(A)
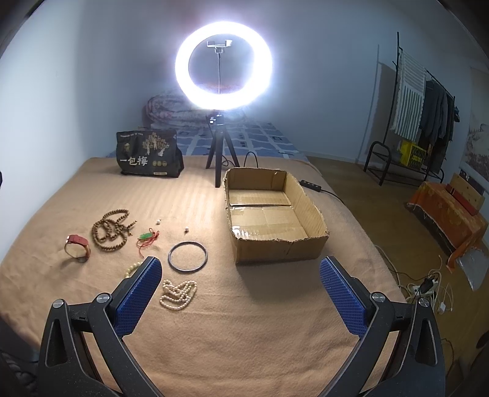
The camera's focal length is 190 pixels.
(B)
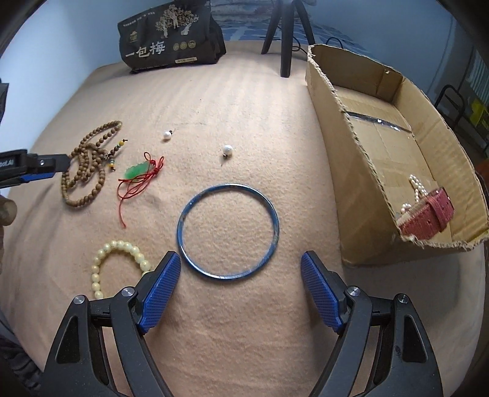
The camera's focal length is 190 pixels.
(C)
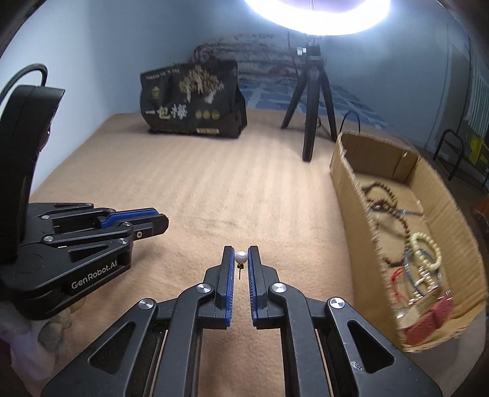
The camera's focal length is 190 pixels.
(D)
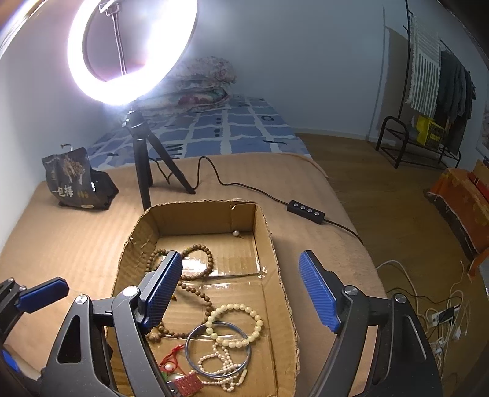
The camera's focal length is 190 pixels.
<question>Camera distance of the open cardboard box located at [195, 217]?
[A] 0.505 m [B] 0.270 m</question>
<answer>B</answer>
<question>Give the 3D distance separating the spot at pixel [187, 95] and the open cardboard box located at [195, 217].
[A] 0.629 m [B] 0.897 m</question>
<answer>B</answer>
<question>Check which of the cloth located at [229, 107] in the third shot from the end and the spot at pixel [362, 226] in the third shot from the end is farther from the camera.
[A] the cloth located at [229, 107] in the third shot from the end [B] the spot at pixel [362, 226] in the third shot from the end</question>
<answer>A</answer>
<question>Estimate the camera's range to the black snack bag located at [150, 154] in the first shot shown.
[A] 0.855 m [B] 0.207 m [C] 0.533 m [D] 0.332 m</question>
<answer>C</answer>
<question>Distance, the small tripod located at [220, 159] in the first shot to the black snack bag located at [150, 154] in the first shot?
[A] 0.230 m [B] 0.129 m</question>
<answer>A</answer>
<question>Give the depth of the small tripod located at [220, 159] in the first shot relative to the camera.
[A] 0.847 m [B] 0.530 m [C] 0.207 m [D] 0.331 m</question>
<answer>B</answer>
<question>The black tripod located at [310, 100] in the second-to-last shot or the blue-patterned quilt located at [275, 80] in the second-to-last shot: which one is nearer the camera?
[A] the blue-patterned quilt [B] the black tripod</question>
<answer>B</answer>
